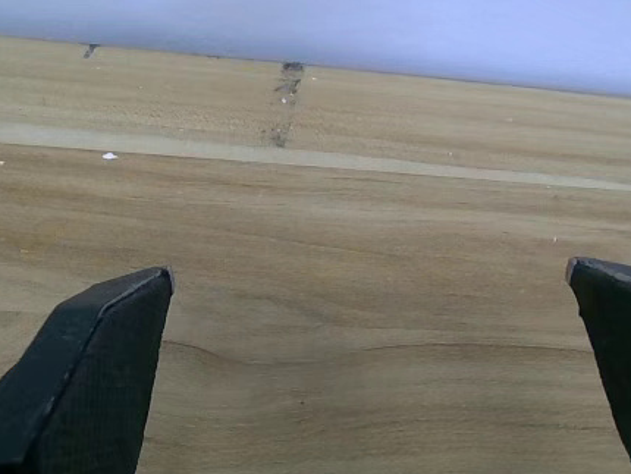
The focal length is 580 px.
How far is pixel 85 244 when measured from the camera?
152mm

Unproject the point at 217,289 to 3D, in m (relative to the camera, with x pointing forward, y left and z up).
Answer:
(0.147, 0.024, -0.013)

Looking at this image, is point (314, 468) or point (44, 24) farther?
point (44, 24)

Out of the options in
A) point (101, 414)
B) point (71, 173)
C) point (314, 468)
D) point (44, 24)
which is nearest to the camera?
point (101, 414)

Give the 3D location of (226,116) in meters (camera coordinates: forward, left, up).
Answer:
(0.193, 0.030, 0.040)

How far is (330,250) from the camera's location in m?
0.159

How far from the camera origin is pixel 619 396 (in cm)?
8.5

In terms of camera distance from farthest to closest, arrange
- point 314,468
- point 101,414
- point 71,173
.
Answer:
point 71,173 → point 314,468 → point 101,414

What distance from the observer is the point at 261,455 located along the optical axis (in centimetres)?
12.3

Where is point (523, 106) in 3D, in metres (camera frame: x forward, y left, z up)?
(0.216, -0.078, 0.049)

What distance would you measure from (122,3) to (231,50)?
4.3cm

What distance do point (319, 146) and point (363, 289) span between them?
2.23 inches

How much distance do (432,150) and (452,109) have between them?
26mm

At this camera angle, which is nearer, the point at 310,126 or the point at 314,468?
the point at 314,468

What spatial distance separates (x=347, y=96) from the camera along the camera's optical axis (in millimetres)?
206

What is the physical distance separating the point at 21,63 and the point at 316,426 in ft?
0.525

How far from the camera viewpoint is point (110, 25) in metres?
0.219

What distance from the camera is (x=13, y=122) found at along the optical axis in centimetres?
17.8

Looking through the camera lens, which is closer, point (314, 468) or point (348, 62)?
point (314, 468)

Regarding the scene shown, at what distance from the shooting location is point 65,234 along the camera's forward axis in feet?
0.503

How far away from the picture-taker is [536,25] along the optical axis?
0.220m

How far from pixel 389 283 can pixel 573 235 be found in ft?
0.213

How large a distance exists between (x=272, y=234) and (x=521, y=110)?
0.114 metres
